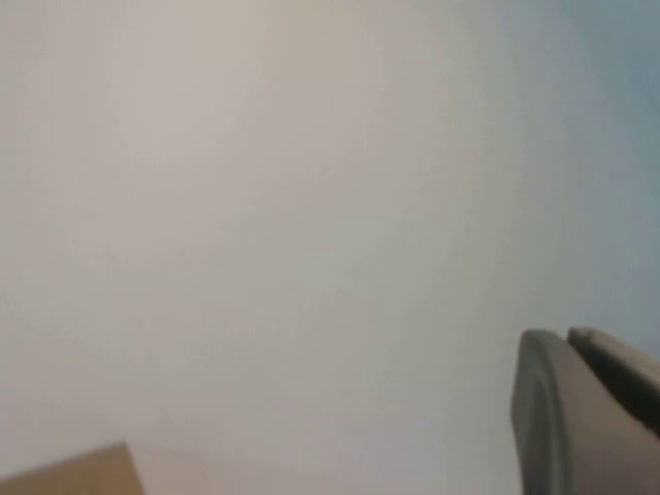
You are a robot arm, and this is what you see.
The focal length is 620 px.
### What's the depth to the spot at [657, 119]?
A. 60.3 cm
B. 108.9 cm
A.

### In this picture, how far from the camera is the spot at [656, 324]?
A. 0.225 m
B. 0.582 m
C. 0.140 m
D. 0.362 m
B.

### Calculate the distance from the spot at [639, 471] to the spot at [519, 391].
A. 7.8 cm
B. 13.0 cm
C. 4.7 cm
C.

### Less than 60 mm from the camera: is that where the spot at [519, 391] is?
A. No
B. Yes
A.

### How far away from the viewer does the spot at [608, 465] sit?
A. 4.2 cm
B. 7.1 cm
B.

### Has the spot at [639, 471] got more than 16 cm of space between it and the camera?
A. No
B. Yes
A.

